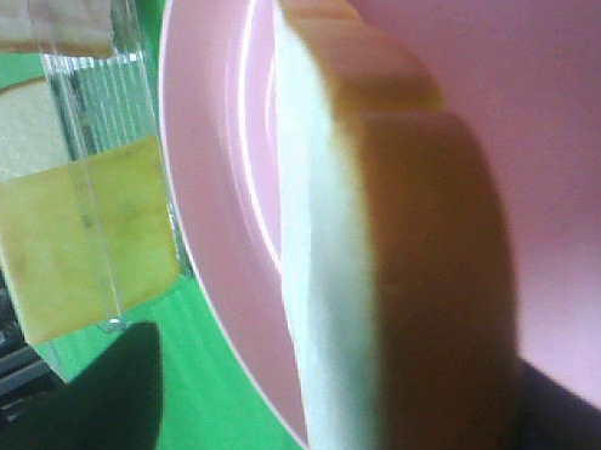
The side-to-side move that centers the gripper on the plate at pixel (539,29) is 5.7 cm right.
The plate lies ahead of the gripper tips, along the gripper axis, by 3.7 cm.
